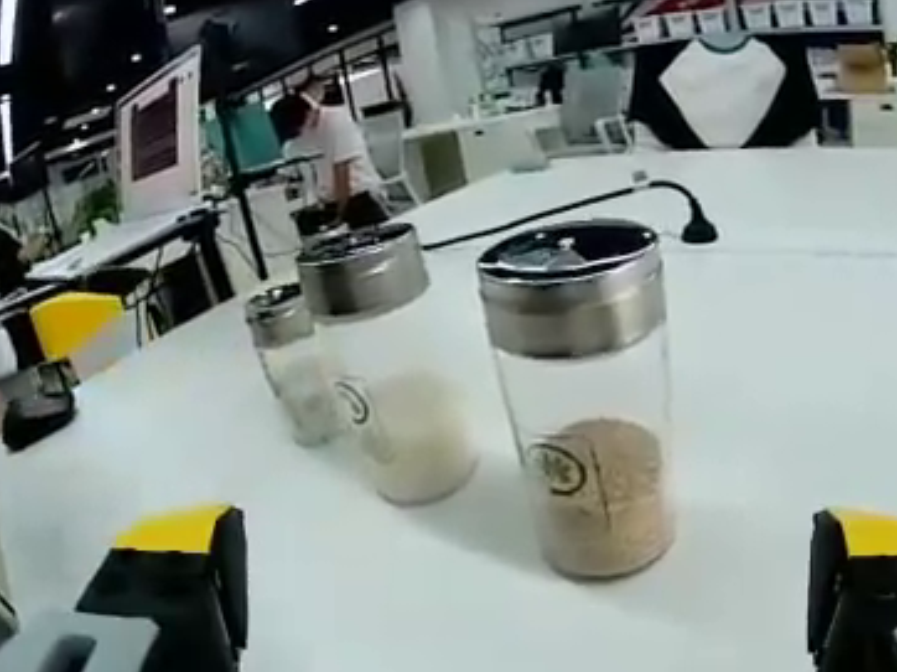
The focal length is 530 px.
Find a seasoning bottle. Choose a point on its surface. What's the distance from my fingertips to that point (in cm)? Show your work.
Where the fingertips would meet: at (570, 496), depth: about 12.8 cm
Seasoning bottle: at (573, 293), depth: about 13.3 cm
Ahead = object depth - fingertip depth = 13.3 - 12.8 = 0.5 cm
Right of the fingertips: about 0.1 cm
Down from the fingertips: about -5.3 cm
Straight-line distance = sqrt(ahead^2 + right^2 + down^2) = sqrt(0.5^2 + 0.1^2 + (-5.3)^2) = 5.3 cm
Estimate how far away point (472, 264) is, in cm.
55.4
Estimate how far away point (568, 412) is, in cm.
14.5
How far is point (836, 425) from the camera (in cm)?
21.5
